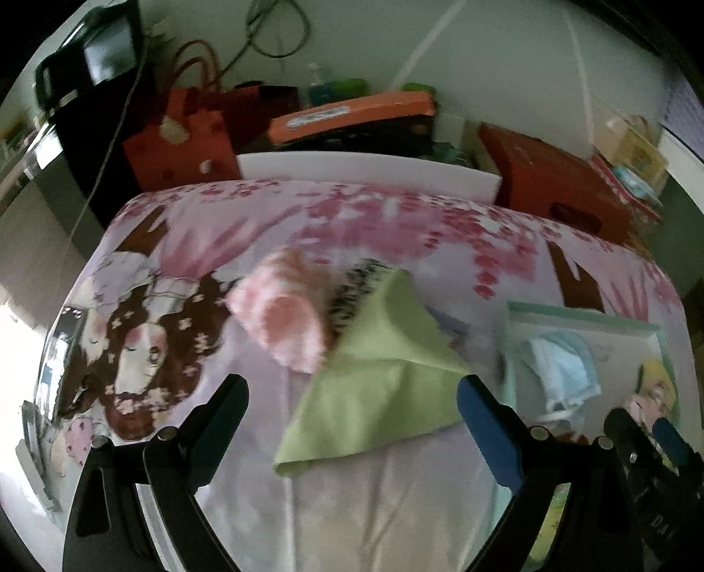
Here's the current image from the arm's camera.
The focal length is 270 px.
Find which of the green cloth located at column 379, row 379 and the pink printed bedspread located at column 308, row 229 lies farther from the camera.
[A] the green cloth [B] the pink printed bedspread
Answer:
B
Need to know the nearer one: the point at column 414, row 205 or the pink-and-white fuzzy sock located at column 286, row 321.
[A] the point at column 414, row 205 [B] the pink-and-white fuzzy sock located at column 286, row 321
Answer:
B
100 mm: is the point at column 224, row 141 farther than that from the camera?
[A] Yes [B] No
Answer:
A
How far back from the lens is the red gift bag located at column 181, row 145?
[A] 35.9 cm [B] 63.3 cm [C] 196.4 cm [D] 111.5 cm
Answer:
A
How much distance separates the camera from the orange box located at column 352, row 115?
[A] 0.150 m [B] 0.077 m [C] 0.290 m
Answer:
C
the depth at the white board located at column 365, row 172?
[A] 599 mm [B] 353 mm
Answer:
B
